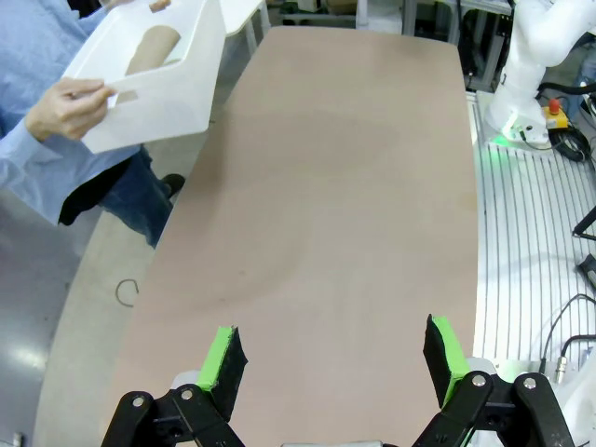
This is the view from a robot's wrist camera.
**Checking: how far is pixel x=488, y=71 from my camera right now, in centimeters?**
177.4

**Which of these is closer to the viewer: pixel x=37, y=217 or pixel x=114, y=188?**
pixel x=114, y=188

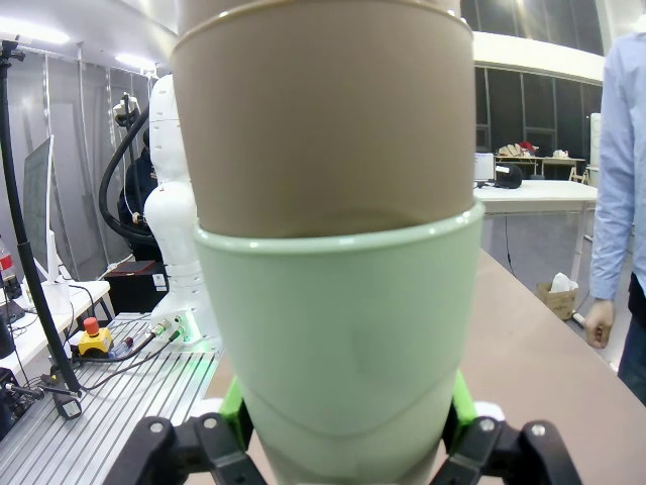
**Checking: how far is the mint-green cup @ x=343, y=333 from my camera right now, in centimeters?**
6.6

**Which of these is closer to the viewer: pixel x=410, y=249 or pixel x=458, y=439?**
pixel x=410, y=249

